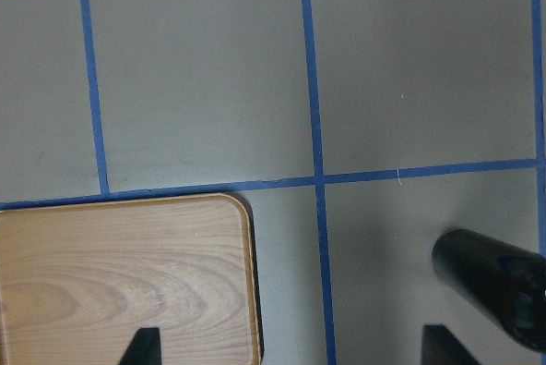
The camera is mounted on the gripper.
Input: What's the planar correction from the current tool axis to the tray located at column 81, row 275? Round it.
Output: 21 centimeters left; 8 centimeters down
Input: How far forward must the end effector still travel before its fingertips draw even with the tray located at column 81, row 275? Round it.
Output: 33 centimeters
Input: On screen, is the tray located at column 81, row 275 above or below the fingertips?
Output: above
